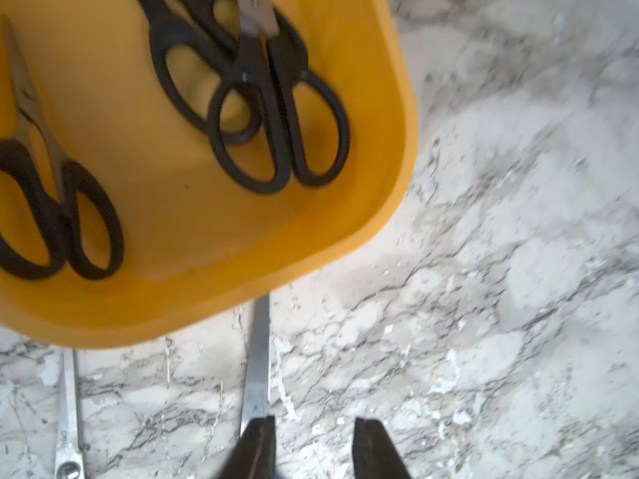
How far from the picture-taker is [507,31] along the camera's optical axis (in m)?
0.24

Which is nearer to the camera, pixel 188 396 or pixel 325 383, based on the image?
pixel 188 396

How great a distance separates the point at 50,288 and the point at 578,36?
0.35 m

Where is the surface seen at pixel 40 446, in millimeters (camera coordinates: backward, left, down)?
(-163, 130, 90)

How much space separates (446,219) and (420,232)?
0.02 m

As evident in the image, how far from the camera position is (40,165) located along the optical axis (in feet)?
0.50

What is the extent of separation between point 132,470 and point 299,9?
0.771 feet

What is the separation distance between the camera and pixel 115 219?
6.40 inches

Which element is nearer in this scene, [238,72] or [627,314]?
[238,72]

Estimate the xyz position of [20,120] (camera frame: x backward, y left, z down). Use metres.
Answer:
(-0.148, 0.129, -0.048)

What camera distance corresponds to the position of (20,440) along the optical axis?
0.526 ft

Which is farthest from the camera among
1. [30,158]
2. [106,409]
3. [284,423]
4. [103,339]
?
[284,423]

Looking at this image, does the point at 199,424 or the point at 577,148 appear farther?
the point at 577,148

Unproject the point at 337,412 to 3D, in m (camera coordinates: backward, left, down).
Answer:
(-0.204, -0.010, 0.092)

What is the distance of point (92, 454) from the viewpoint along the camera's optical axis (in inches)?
6.66

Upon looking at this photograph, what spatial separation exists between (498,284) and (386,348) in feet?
0.29

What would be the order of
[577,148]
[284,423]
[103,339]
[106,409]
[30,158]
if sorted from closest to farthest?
[103,339]
[30,158]
[106,409]
[284,423]
[577,148]

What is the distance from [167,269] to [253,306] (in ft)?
0.16

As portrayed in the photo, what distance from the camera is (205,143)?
7.08 inches

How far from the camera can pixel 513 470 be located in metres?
0.24

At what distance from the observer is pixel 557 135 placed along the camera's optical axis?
0.25 m

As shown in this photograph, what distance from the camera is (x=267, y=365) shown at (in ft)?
0.63

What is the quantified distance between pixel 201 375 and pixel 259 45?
15.5cm
